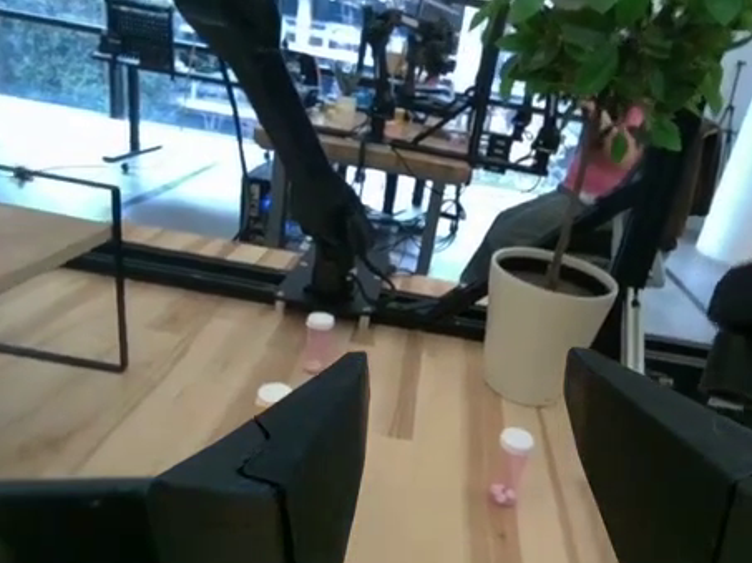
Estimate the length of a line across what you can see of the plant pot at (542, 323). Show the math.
Physical span ≈ 11.0 cm
Edge pixels: (487, 318), (593, 339)
Apparent span = √((593 − 487)² + (339 − 318)²) = 108 px
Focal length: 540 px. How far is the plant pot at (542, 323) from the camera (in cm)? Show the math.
Distance from the camera = focal length × physical span ÷ apparent span = 540 × 11.0 ÷ 108 = 55.0 cm
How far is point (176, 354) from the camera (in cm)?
55.0
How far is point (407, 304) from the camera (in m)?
0.704
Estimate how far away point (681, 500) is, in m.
0.067
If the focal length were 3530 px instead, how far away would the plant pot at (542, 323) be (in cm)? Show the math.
Distance from the camera = focal length × physical span ÷ apparent span = 3530 × 11.0 ÷ 108 = 359.5 cm
